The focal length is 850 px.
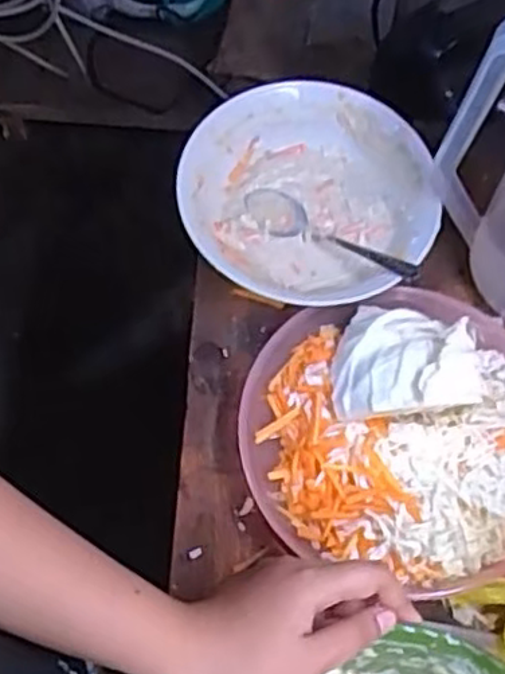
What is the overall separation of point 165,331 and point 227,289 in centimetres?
80.2

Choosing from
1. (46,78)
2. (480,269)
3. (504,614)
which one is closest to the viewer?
(504,614)

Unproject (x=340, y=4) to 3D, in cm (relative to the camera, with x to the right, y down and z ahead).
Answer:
(15.1, -57.2, 149.1)

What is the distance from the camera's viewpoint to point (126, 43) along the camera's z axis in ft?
4.637

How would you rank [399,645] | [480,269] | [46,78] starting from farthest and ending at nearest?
[46,78] > [480,269] > [399,645]

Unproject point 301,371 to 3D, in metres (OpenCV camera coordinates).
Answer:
(0.034, 0.025, 0.596)

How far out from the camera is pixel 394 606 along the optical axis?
0.464m

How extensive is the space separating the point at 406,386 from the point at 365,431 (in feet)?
0.164

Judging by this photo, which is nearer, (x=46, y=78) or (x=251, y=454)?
(x=251, y=454)

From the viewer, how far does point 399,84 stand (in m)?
0.820

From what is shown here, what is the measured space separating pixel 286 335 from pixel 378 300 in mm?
71

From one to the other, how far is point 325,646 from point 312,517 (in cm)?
12.4

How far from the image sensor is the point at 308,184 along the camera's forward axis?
0.676 meters

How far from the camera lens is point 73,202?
1.507 m

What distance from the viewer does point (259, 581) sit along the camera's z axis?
45.0 centimetres

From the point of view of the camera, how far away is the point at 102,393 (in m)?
1.427

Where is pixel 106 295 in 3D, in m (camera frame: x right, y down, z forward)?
(-0.255, -0.073, 1.478)

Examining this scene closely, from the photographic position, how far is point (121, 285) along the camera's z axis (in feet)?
4.851

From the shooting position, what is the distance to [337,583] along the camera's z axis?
1.471 feet

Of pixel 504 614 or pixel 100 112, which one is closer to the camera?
pixel 504 614

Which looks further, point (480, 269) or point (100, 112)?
point (100, 112)

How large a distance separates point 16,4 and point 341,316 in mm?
876

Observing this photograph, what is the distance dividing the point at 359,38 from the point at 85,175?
529mm
